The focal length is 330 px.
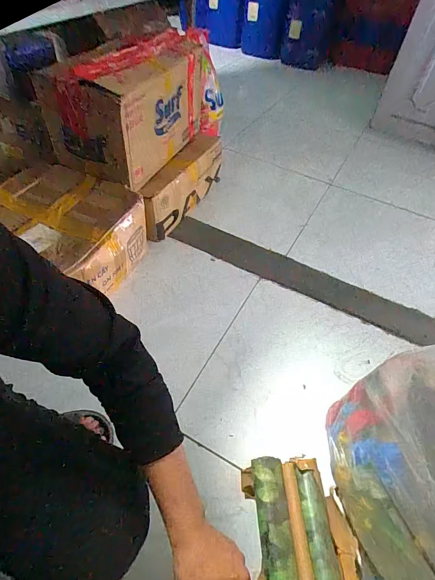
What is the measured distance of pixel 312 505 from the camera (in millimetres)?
595

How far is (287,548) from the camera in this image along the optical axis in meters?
0.532

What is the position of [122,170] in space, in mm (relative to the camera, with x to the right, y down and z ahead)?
(-259, -325, 900)

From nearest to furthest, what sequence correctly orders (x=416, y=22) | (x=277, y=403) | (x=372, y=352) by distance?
1. (x=277, y=403)
2. (x=372, y=352)
3. (x=416, y=22)

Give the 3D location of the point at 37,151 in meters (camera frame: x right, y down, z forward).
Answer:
(-0.538, -0.415, 0.990)

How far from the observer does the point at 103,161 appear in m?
0.915

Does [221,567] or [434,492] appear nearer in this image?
[221,567]

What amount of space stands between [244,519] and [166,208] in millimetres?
809

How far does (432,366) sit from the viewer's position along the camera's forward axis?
0.488 metres

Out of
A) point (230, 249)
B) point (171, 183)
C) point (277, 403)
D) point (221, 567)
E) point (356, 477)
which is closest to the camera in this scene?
point (221, 567)

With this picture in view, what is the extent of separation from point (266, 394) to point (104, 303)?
0.532m

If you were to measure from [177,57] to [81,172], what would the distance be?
44.7 centimetres

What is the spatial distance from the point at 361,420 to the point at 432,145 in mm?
1630

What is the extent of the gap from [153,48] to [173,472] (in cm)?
106.2

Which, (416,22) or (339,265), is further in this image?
(416,22)

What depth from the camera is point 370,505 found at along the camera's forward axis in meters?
0.489

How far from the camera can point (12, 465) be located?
377 millimetres

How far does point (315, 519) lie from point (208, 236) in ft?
2.787

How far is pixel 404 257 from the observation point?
3.886 feet

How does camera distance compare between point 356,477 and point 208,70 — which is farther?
point 208,70

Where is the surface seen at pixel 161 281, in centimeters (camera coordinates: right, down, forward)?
(-16.6, -2.6, 97.6)

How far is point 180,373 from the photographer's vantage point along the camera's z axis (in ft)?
2.568

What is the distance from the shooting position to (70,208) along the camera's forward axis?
33.20 inches
